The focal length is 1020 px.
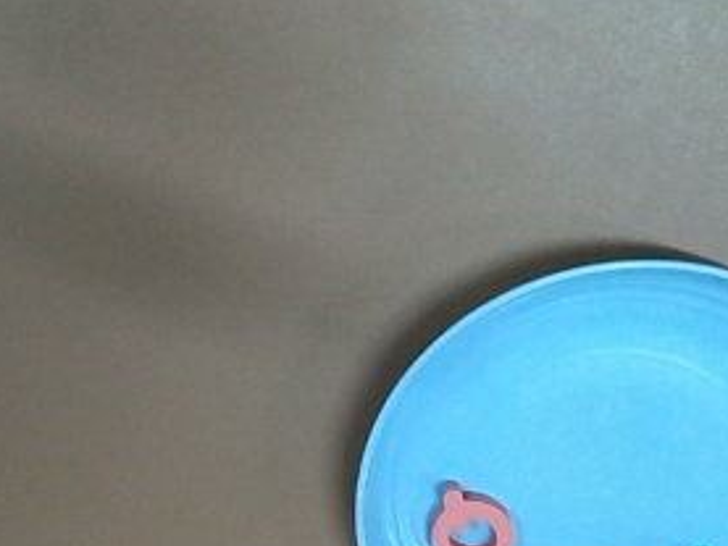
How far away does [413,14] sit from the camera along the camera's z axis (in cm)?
36.1

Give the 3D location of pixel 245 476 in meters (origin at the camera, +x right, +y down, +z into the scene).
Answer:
(-0.048, 0.083, 0.406)

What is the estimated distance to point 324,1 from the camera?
36.0cm

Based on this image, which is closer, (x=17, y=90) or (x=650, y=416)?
(x=17, y=90)

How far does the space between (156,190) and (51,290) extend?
5.9 cm

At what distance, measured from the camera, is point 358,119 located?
37.0cm

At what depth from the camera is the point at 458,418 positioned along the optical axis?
39.2 cm

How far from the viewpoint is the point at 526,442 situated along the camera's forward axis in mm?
396

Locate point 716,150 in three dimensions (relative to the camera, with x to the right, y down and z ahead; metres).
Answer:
(0.120, -0.041, 0.373)

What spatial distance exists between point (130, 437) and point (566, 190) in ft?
0.632

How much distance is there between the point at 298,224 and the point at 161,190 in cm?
5.2

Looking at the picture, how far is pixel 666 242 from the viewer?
0.381 meters

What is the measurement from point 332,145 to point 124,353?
11.4 centimetres

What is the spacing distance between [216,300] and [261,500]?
0.283ft

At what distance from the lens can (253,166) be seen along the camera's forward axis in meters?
0.374

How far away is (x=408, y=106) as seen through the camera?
36.9 cm

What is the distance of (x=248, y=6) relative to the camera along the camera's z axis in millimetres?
360

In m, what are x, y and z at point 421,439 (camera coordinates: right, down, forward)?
(0.022, 0.064, 0.392)

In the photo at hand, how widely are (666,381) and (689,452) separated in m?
0.031

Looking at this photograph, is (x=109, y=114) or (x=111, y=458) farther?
(x=111, y=458)
